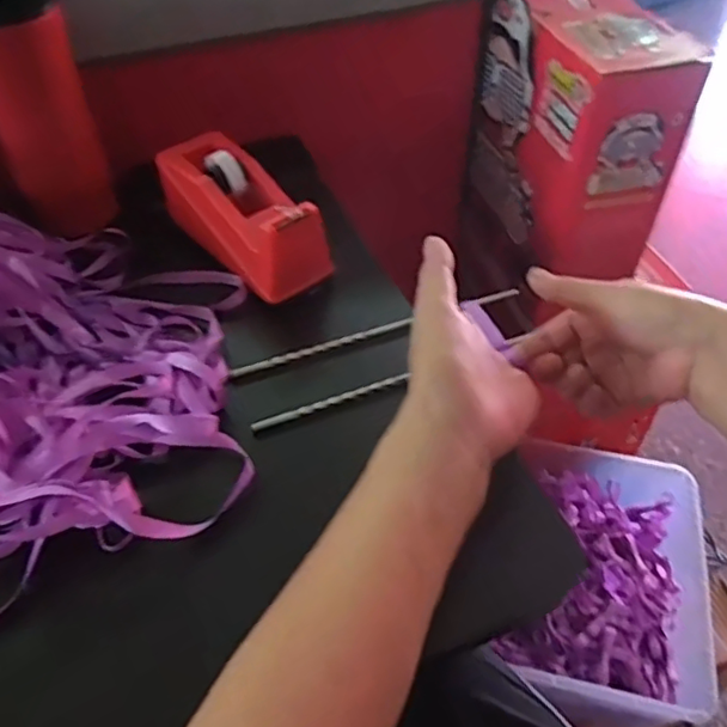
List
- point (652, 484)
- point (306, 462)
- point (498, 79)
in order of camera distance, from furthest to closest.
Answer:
point (652, 484) > point (498, 79) > point (306, 462)

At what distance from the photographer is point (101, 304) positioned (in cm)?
51.3

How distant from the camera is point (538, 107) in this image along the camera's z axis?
0.64 m

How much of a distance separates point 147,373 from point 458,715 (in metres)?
0.31

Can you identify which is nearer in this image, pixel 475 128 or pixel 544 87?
pixel 544 87

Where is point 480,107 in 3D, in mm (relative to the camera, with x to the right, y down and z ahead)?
(129, -283, 760)

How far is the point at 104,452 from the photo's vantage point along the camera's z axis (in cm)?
41.0

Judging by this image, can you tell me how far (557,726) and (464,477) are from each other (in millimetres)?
276

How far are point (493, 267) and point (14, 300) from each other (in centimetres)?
52.1

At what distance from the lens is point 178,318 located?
49.3cm

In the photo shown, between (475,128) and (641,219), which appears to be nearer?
(641,219)

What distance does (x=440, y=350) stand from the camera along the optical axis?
351mm

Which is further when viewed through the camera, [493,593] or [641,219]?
[641,219]

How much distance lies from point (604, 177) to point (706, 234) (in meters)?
1.53

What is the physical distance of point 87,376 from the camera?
0.45 meters

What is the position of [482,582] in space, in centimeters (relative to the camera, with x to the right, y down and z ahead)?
(6.3, 11.7, 36.7)

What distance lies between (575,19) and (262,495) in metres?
0.51

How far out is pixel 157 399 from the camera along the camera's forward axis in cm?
43.5

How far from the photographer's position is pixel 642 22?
599 millimetres

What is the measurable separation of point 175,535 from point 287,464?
0.08m

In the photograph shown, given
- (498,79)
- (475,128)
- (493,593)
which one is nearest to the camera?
(493,593)

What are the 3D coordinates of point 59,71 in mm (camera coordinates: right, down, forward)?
(-227, -218, 513)

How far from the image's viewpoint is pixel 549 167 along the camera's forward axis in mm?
635
